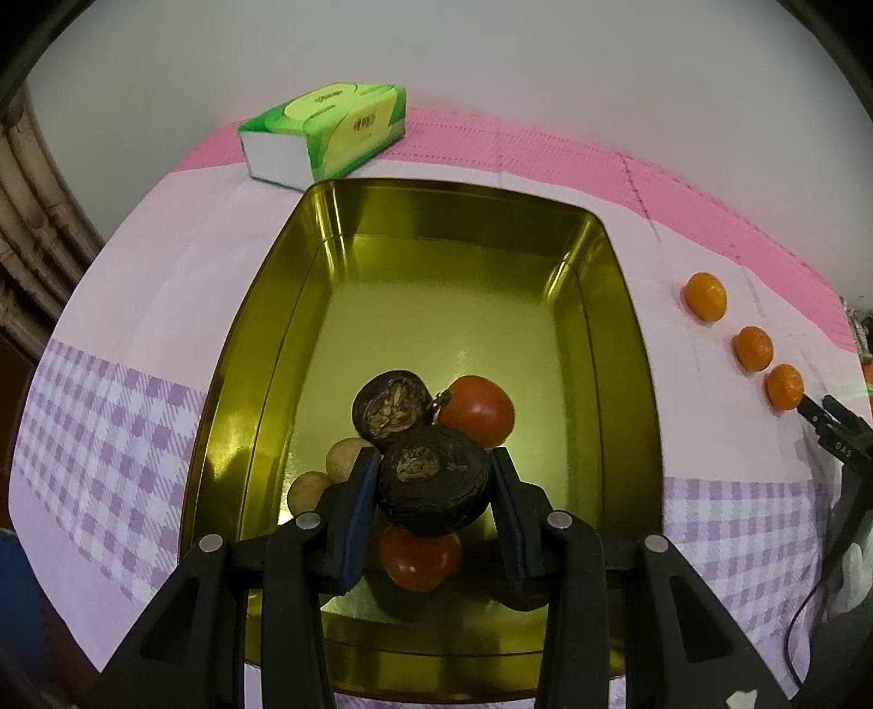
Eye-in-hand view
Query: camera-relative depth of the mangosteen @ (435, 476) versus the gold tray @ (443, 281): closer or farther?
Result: closer
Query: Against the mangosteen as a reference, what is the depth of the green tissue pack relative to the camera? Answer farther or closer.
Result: farther
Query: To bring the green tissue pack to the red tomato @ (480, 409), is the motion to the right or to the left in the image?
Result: right
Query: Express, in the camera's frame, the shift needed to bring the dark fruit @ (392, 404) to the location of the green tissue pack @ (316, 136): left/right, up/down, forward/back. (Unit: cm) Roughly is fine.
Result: left 7 cm; up 19 cm; forward 5 cm
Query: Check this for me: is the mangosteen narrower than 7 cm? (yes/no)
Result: yes
